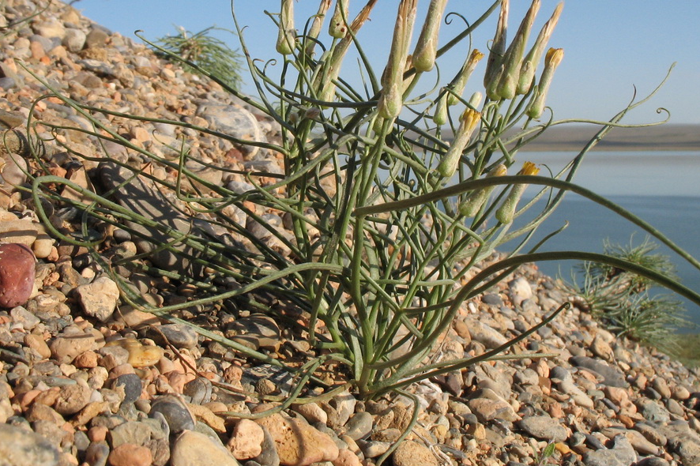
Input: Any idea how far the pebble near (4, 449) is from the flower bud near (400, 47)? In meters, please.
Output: About 0.132 m
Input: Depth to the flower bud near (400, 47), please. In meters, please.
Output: About 0.217 m
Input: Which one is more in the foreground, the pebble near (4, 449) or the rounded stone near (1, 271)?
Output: The pebble
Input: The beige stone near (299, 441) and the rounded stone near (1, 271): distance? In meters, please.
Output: About 0.107 m
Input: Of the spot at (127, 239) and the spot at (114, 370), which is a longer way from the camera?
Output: The spot at (127, 239)
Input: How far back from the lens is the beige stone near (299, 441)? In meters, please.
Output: About 0.263 m
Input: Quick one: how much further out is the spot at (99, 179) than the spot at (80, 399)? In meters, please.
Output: About 0.130 m
